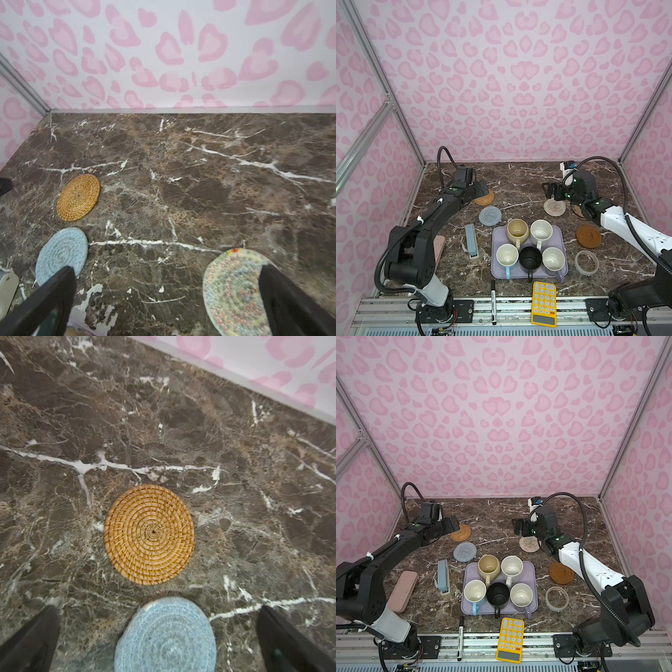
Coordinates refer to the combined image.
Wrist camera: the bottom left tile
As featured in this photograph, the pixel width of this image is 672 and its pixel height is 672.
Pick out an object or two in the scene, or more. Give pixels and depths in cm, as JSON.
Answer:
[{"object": "woven orange-tan round coaster", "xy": [149, 534], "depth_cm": 23.2}]

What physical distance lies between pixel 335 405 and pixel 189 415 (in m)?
0.305

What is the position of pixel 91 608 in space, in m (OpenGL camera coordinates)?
(-0.078, -0.099, -0.203)

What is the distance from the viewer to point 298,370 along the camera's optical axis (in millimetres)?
344

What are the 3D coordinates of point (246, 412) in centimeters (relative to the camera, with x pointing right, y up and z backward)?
(12.3, 13.5, -32.6)

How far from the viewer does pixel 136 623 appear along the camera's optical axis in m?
0.208

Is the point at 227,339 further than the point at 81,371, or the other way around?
the point at 227,339

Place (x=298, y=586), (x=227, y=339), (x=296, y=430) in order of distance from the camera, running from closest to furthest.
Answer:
(x=298, y=586), (x=227, y=339), (x=296, y=430)

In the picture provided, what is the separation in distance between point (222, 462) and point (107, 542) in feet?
0.611

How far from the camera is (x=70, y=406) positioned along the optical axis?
238 millimetres

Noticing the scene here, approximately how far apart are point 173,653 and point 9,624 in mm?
160

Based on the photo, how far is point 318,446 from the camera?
359 millimetres

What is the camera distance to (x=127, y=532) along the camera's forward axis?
0.738ft

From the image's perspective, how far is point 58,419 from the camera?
0.756 feet

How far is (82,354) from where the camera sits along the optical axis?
25.8cm

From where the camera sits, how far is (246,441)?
12.31 inches

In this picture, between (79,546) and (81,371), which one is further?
(81,371)

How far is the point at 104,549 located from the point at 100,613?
2.32 inches
